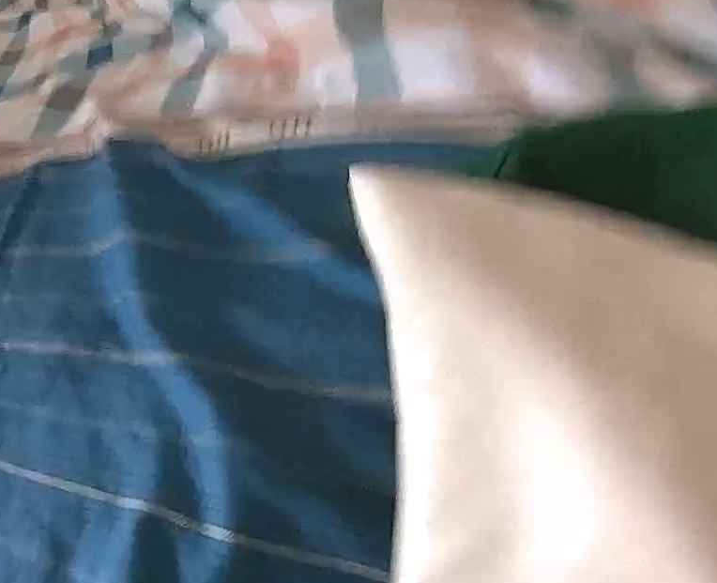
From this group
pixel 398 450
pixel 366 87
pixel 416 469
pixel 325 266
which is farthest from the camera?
pixel 366 87

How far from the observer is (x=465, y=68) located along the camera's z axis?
0.291m

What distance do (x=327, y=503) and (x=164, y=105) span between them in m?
0.298

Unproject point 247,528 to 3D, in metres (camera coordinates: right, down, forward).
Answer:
(-0.038, 0.083, 0.188)

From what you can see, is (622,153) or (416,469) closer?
(416,469)

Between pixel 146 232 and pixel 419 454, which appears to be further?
pixel 146 232

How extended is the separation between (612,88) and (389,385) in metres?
0.194

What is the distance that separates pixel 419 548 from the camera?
147mm

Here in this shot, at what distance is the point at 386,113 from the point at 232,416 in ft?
0.601

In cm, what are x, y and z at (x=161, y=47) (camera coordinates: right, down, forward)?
(-14.5, -20.9, 42.7)

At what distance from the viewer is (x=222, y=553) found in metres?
0.184

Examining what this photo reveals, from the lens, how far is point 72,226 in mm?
314

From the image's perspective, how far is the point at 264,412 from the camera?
0.216 metres

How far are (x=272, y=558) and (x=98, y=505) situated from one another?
0.262 feet

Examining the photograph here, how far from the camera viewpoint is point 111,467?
8.38 inches

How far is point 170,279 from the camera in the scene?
0.876 feet

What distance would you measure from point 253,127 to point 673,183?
225 millimetres

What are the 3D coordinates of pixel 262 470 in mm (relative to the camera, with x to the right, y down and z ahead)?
(-35, 65, 201)

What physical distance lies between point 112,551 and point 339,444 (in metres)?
0.098

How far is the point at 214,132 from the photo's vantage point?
1.096ft

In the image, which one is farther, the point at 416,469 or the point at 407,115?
the point at 407,115

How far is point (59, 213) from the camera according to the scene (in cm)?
32.5

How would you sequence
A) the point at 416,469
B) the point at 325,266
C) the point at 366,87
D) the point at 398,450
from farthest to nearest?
the point at 366,87
the point at 325,266
the point at 398,450
the point at 416,469
